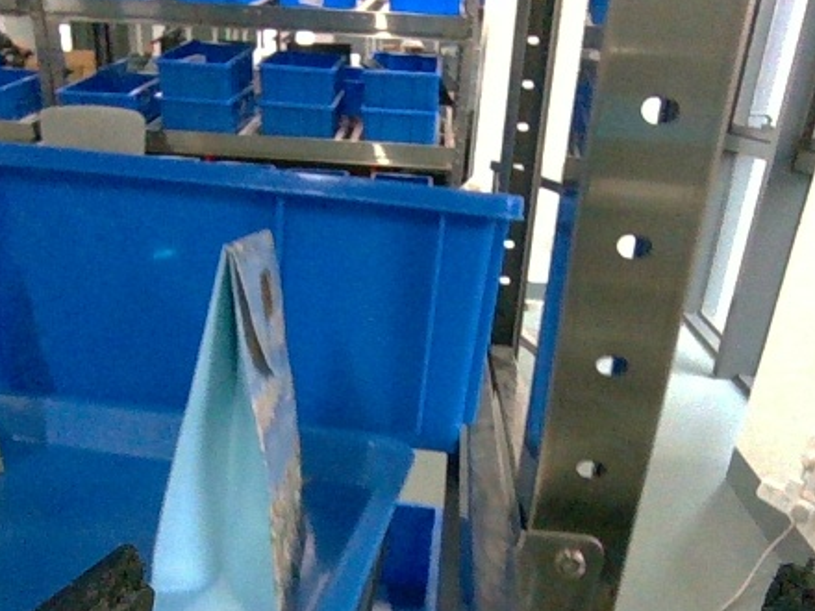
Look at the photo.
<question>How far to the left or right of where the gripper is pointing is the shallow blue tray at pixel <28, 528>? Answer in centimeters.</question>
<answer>left: 19.7</answer>
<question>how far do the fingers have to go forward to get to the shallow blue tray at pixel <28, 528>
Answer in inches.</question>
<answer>8.4</answer>
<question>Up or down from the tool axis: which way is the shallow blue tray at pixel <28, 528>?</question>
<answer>down</answer>
